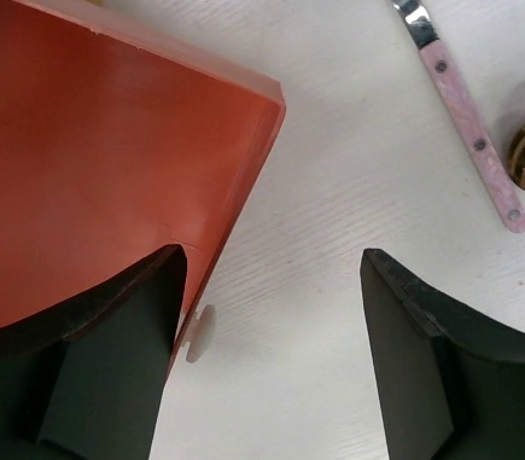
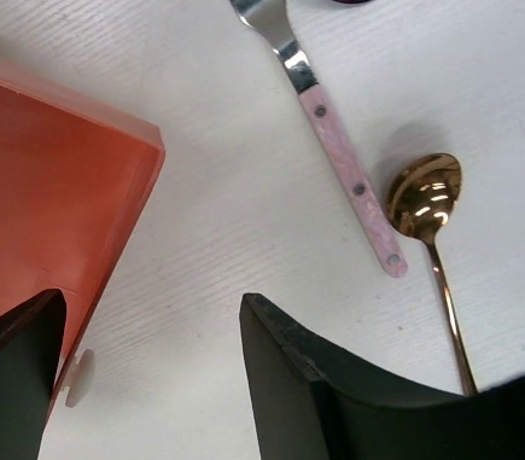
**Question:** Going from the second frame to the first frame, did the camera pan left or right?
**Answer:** left

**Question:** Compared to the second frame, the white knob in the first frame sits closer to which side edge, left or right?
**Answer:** right

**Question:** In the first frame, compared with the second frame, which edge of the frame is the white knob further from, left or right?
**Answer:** left

